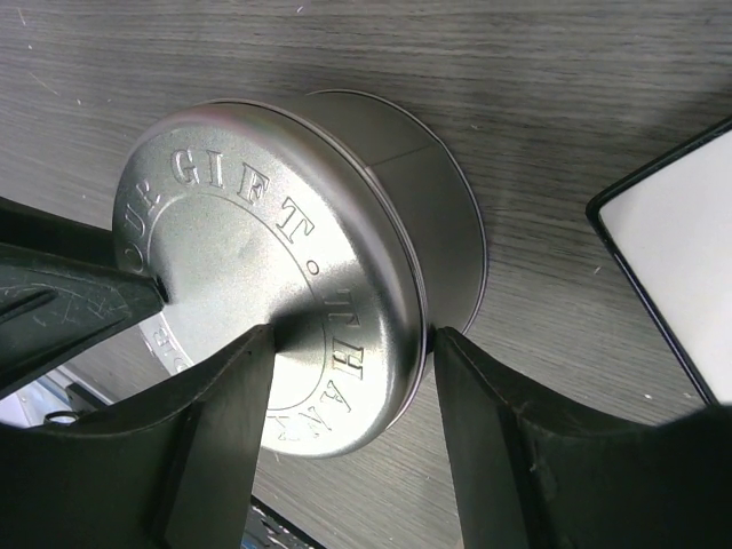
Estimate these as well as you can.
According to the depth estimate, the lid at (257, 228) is 13.8 cm from the camera.
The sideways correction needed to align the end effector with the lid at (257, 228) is 2.9 cm left.
